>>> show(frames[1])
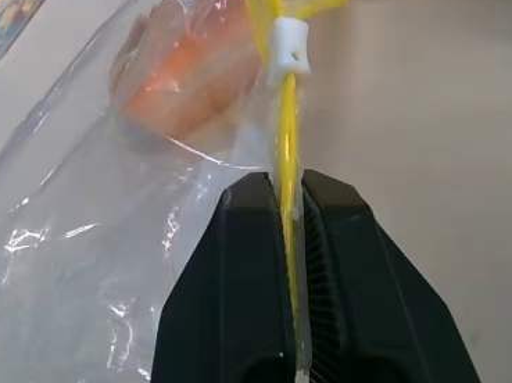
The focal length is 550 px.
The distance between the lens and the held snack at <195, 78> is one hundred ninety-two millimetres.
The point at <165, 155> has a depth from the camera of two hundred two millimetres.
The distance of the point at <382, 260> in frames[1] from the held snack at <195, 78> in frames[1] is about one hundred thirty-five millimetres.
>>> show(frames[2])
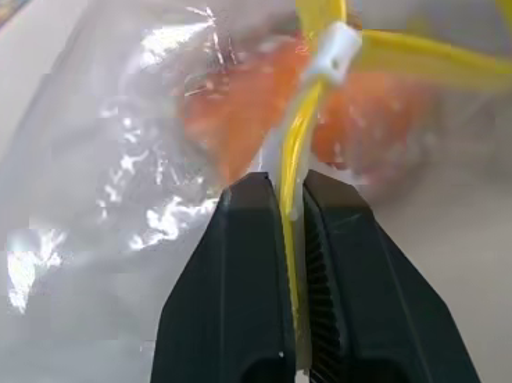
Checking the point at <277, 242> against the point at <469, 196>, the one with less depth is the point at <277, 242>.
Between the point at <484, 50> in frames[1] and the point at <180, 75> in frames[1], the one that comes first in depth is the point at <484, 50> in frames[1].
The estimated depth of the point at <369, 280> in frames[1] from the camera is sixty-eight millimetres.
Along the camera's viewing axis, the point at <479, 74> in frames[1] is one hundred fifty-eight millimetres out.
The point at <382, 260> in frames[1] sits seventy-one millimetres from the camera.
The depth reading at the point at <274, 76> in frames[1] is one hundred two millimetres.
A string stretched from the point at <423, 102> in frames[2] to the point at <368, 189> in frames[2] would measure thirty-four millimetres.
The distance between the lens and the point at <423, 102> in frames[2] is one hundred seventy-four millimetres.
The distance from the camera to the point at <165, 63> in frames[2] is two hundred forty-four millimetres.
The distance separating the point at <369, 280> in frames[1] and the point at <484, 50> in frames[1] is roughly one hundred nineteen millimetres.
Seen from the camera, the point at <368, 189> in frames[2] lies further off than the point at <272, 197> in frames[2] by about eighty-nine millimetres.
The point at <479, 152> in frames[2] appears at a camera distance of one hundred sixty-seven millimetres.
